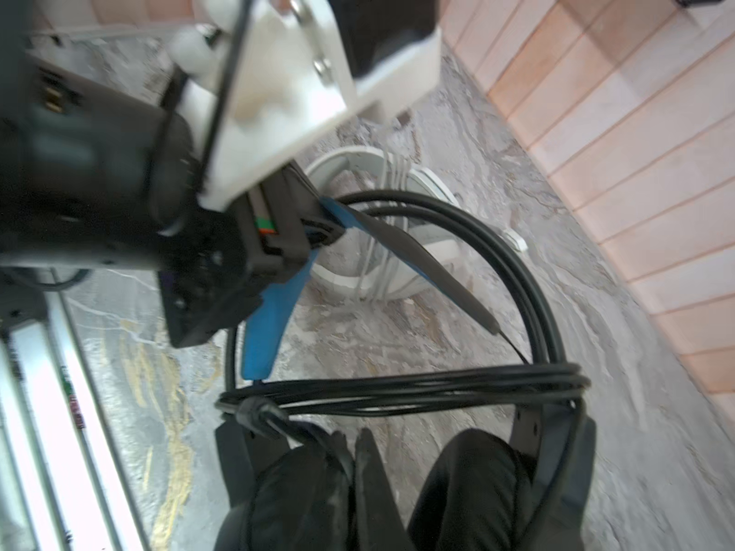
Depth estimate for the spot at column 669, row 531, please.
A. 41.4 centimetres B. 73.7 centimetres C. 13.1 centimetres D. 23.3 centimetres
A
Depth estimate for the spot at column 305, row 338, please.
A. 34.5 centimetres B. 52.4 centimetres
A
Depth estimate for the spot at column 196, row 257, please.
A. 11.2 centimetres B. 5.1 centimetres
A
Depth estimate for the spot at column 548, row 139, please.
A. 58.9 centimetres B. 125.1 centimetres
A
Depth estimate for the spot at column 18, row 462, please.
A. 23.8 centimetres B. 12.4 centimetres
A
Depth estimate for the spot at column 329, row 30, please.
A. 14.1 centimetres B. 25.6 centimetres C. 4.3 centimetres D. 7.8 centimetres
D
